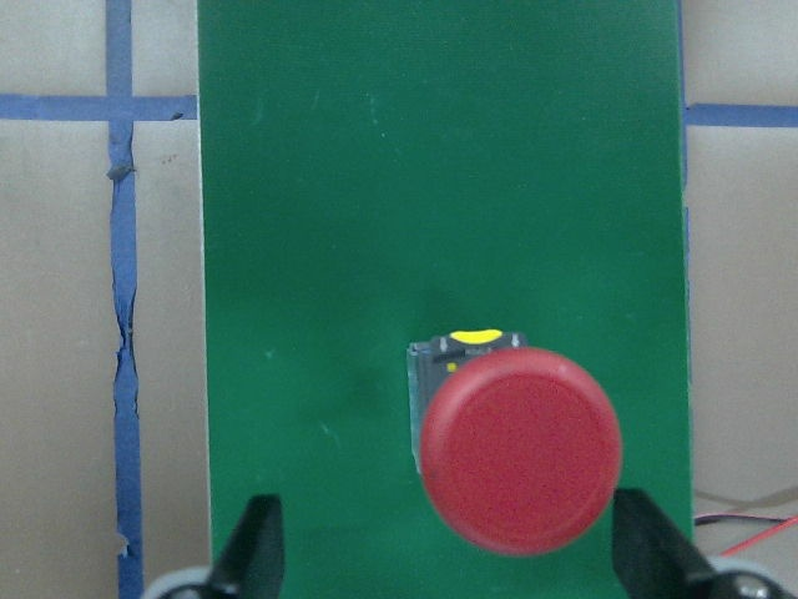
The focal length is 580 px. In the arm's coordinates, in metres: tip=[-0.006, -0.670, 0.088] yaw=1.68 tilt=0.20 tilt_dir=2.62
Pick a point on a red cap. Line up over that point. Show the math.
Red cap: at (520, 451)
Where the gripper would land: (444, 508)
Gap right in the picture ≈ 0.013 m
Gap up in the picture ≈ 0.020 m
Picture right, in the arm's axes = (cos(yaw), sin(yaw)) = (cos(1.68), sin(1.68)) = (-0.109, 0.994)
Picture up, in the arm's axes = (-sin(yaw), cos(yaw)) = (-0.994, -0.109)
Move = gap right · picture right + gap up · picture up = 0.013 · (-0.109, 0.994) + 0.020 · (-0.994, -0.109) = (-0.021, 0.011) m
Target = tip + move = (-0.006, -0.670) + (-0.021, 0.011) = (-0.027, -0.659) m
Distance to move = √((-0.021)² + 0.011²) = 0.024 m
Lined up before the move (within 0.02 m)? 0.024 ≥ 0.02, so no
